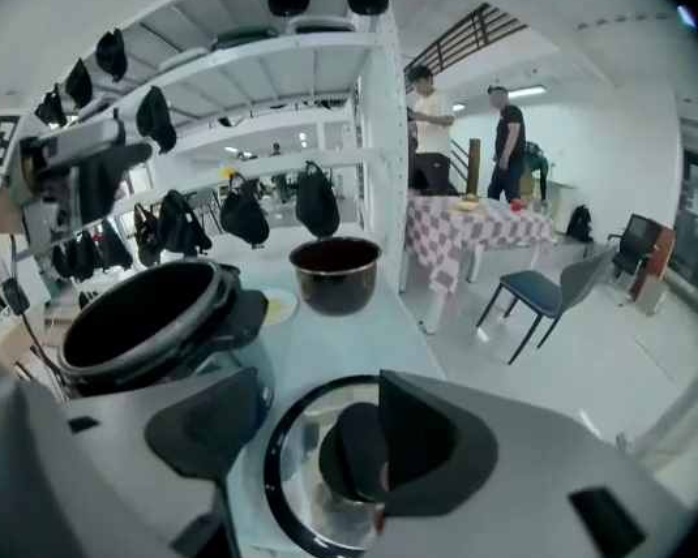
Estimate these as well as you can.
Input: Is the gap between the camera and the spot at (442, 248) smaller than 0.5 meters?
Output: no
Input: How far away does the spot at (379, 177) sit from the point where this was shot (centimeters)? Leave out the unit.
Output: 106.3
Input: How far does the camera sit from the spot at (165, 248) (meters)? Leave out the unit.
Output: 0.570
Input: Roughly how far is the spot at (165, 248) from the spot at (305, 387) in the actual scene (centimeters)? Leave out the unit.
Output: 77.0
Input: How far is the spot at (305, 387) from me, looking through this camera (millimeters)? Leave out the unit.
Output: 295
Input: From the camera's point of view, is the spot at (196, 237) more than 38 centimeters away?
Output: yes
